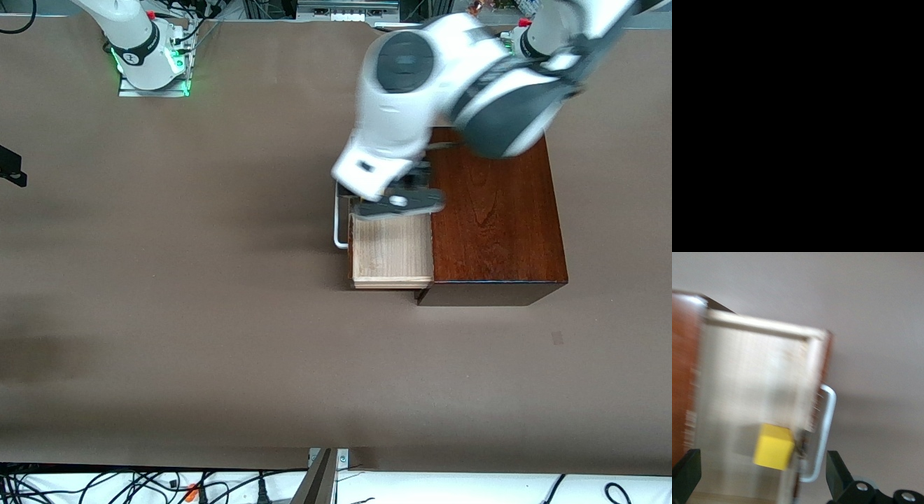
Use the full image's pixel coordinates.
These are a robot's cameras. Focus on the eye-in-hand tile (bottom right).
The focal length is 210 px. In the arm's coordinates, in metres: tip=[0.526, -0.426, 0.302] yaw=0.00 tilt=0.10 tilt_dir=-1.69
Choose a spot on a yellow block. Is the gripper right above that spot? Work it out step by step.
Yellow block: at (773, 446)
Where the gripper would land: (772, 389)
Gap right in the picture ≈ 0.001 m
Gap up in the picture ≈ -0.071 m
Picture right, in the arm's axes = (cos(yaw), sin(yaw)) = (cos(0.00), sin(0.00)) = (1.000, 0.000)
Picture up, in the arm's axes = (-sin(yaw), cos(yaw)) = (0.000, 1.000)
Move = gap right × picture right + gap up × picture up = 0.001 × (1.000, 0.000) + (-0.071) × (0.000, 1.000) = (0.001, -0.071) m
New position = tip + move = (0.526, -0.426) + (0.001, -0.071) = (0.527, -0.497) m
Distance to move = √(0.001² + (-0.071)²) = 0.071 m
Lined up (within 0.02 m)? 0.071 ≥ 0.02, so no
